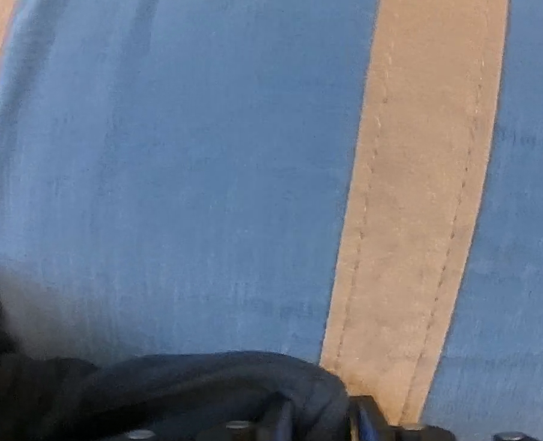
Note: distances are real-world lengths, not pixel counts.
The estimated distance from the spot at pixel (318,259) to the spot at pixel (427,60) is 0.089 m.
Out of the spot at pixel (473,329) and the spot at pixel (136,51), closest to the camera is the spot at pixel (473,329).
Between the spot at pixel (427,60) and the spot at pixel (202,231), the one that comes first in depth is the spot at pixel (427,60).
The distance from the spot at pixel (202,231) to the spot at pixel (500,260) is 0.121 m.
